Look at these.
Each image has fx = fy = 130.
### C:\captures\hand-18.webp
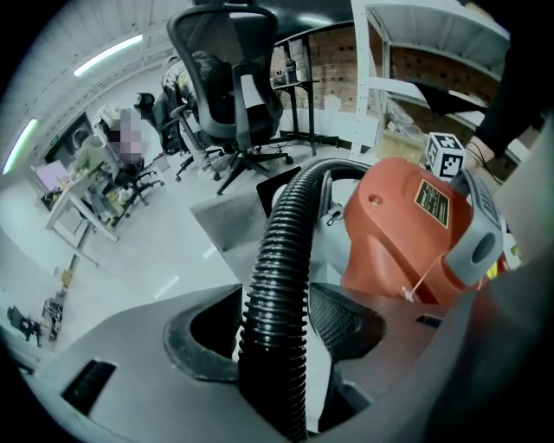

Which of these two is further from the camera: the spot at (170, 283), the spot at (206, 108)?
The spot at (170, 283).
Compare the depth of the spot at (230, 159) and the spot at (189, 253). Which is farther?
The spot at (230, 159).
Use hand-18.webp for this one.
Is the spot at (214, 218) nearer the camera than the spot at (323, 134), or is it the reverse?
The spot at (214, 218).
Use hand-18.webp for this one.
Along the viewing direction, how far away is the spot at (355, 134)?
571 millimeters.
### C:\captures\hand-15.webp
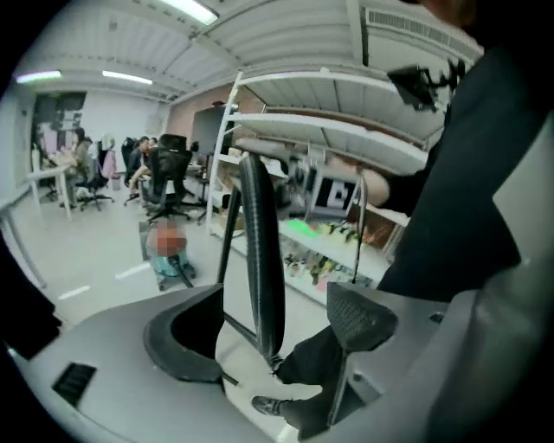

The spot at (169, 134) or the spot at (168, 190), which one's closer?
The spot at (169, 134).
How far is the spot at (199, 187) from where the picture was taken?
2486 millimeters.
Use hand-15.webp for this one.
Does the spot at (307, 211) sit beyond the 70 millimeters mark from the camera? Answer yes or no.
Yes.
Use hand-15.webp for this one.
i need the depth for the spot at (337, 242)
1106 millimeters.
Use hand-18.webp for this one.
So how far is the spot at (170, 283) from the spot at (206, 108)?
867 millimeters.
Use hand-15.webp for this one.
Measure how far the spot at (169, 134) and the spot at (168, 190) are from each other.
633 millimeters.
